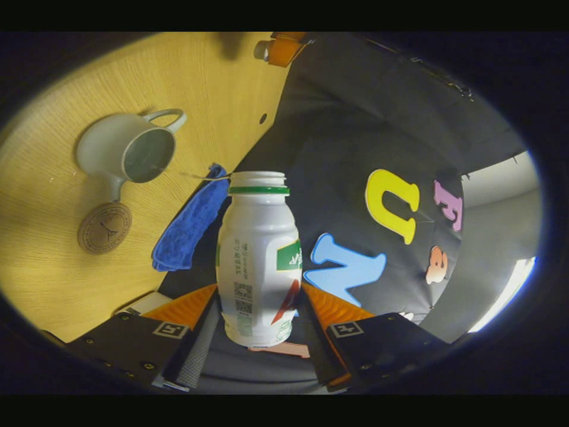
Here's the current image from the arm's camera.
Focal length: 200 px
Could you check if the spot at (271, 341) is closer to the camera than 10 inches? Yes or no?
yes
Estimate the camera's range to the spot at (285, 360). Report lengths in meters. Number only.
0.401
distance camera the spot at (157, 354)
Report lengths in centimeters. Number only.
4.0
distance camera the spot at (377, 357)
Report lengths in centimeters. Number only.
4.7
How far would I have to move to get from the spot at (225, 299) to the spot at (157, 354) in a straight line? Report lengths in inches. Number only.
2.9
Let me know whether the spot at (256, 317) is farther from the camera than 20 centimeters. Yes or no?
no
